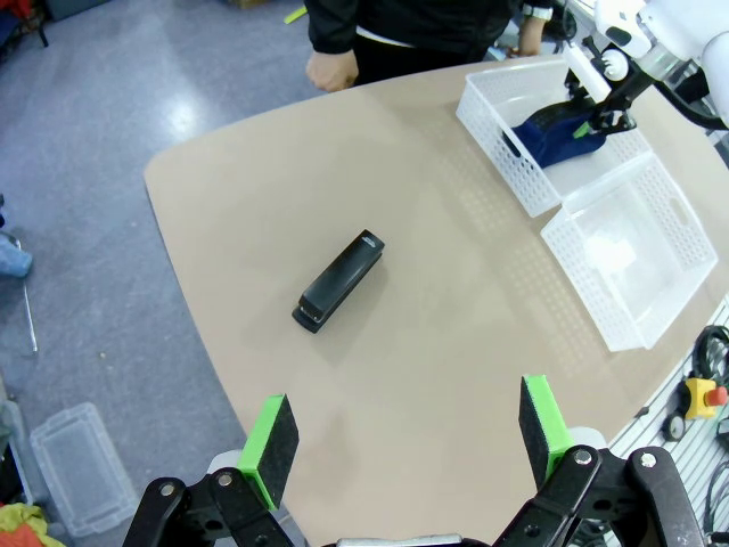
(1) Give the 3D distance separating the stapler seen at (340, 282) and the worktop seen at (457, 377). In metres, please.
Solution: 0.170 metres
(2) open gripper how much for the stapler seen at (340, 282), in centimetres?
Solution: 3.5 centimetres
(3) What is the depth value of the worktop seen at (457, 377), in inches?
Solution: 17.3 inches
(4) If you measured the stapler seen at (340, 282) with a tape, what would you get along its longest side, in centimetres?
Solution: 12.0 centimetres
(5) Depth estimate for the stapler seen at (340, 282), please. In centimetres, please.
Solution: 39.4 centimetres
